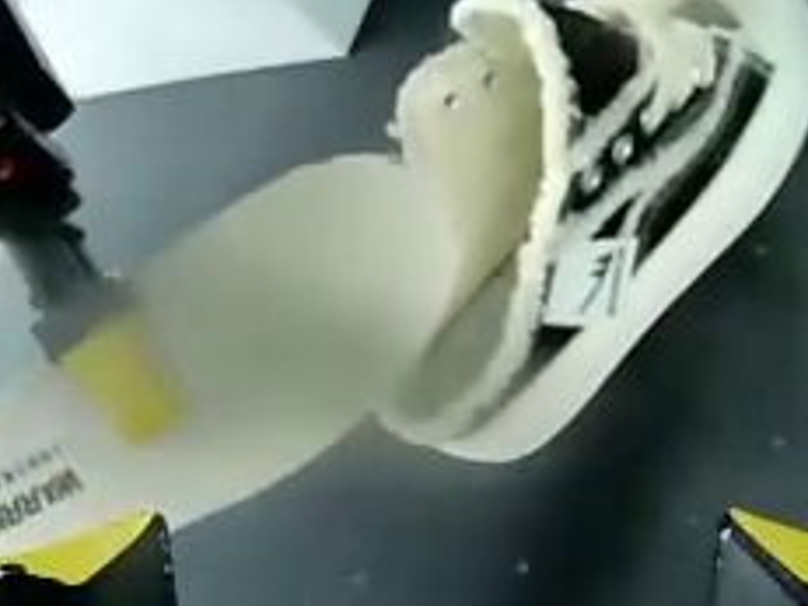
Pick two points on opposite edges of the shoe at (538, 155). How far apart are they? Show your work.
True span ≈ 13.4 cm
Opposite edges: (431, 58), (683, 286)
Span in pixels = √((683 - 431)² + (286 - 58)²) = 340 px
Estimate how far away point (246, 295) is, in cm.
22.1
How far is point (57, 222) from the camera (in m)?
0.211
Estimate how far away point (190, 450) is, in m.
0.215
